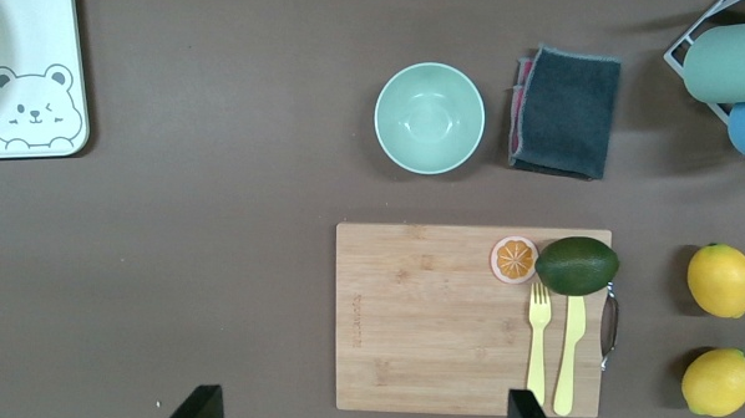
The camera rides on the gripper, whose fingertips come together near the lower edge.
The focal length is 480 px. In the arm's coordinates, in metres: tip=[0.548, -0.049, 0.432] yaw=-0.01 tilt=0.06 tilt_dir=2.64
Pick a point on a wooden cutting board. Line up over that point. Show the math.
Wooden cutting board: at (432, 335)
Where the gripper would land: (407, 243)
Offset right in the picture ~ 0.030 m
Offset up in the picture ~ -0.115 m
Picture right, in the arm's axes = (cos(yaw), sin(yaw)) = (cos(-0.01), sin(-0.01)) = (1.000, -0.010)
Picture up, in the arm's axes = (-sin(yaw), cos(yaw)) = (0.010, 1.000)
Move = offset right * picture right + offset up * picture up = 0.030 * (1.000, -0.010) + (-0.115) * (0.010, 1.000) = (0.029, -0.115) m
Goal = tip + move = (0.548, -0.049) + (0.029, -0.115) = (0.577, -0.164) m
Distance to move = sqrt(0.029**2 + (-0.115)**2) = 0.119 m
Lined up to begin with (within 0.02 m)? 0.119 >= 0.02, so no
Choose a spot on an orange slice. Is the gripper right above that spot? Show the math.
Orange slice: at (513, 256)
Where the gripper would land: (407, 243)
Offset right in the picture ~ 0.127 m
Offset up in the picture ~ -0.017 m
Picture right, in the arm's axes = (cos(yaw), sin(yaw)) = (cos(-0.01), sin(-0.01)) = (1.000, -0.010)
Picture up, in the arm's axes = (-sin(yaw), cos(yaw)) = (0.010, 1.000)
Move = offset right * picture right + offset up * picture up = 0.127 * (1.000, -0.010) + (-0.017) * (0.010, 1.000) = (0.127, -0.018) m
Goal = tip + move = (0.548, -0.049) + (0.127, -0.018) = (0.675, -0.067) m
Distance to move = sqrt(0.127**2 + (-0.018)**2) = 0.128 m
Lined up (within 0.02 m)? 0.128 >= 0.02, so no
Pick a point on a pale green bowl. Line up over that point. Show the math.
Pale green bowl: at (430, 107)
Where the gripper would land: (407, 243)
Offset right in the picture ~ 0.029 m
Offset up in the picture ~ 0.160 m
Picture right, in the arm's axes = (cos(yaw), sin(yaw)) = (cos(-0.01), sin(-0.01)) = (1.000, -0.010)
Picture up, in the arm's axes = (-sin(yaw), cos(yaw)) = (0.010, 1.000)
Move = offset right * picture right + offset up * picture up = 0.029 * (1.000, -0.010) + 0.160 * (0.010, 1.000) = (0.031, 0.160) m
Goal = tip + move = (0.548, -0.049) + (0.031, 0.160) = (0.579, 0.111) m
Distance to move = sqrt(0.031**2 + 0.160**2) = 0.163 m
Lined up to begin with (within 0.02 m)? 0.163 >= 0.02, so no
